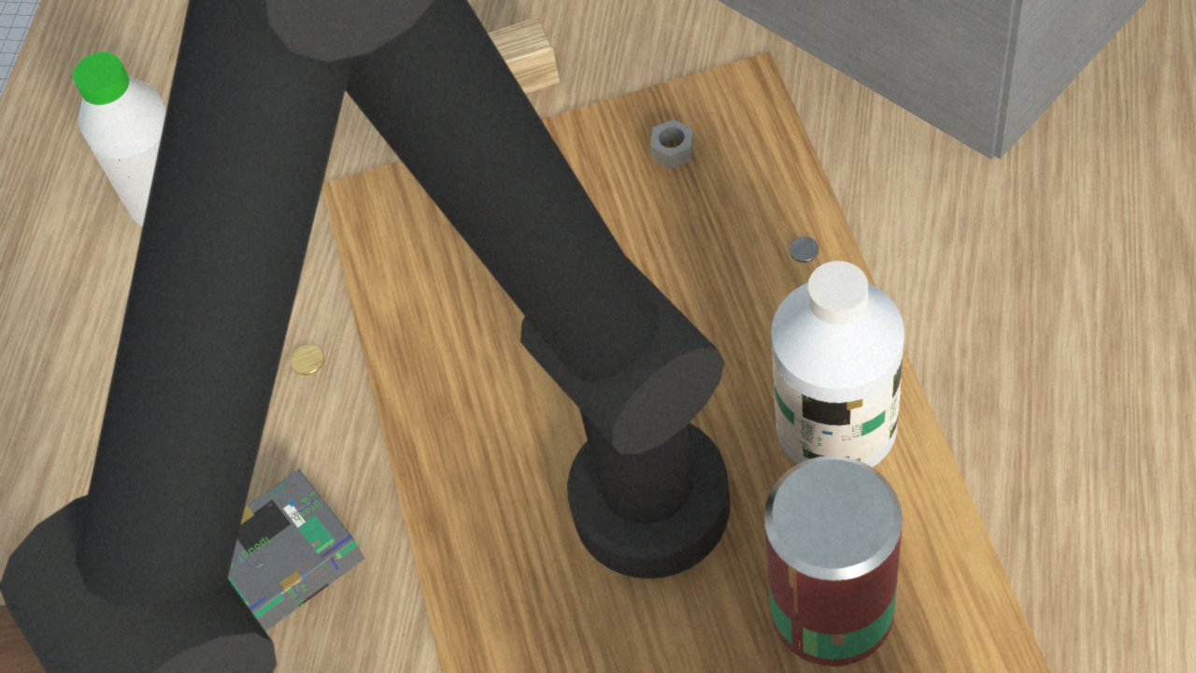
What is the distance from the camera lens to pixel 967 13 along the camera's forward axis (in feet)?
3.265

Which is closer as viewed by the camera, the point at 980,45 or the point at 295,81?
the point at 295,81

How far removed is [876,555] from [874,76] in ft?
1.301

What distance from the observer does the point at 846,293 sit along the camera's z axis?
870 millimetres

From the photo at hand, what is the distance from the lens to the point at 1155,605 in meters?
0.921

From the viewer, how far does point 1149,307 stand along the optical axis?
1015 millimetres

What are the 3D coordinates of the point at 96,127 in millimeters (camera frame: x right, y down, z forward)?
(-302, -126, 1047)

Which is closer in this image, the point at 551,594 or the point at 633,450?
the point at 633,450

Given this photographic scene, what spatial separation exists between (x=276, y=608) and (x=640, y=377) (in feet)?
0.960

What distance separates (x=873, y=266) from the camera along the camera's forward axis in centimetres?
105.1

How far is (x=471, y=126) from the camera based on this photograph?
1.969 feet

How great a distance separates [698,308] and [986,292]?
171 millimetres

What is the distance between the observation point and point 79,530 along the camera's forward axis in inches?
23.26

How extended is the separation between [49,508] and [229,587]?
0.467 metres

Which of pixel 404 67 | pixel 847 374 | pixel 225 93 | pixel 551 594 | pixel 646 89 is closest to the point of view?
pixel 225 93

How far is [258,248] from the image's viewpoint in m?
0.534

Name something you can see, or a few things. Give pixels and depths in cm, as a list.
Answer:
- coin [804, 249]: 105.8 cm

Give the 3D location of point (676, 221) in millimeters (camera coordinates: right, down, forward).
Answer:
(49, -71, 1081)
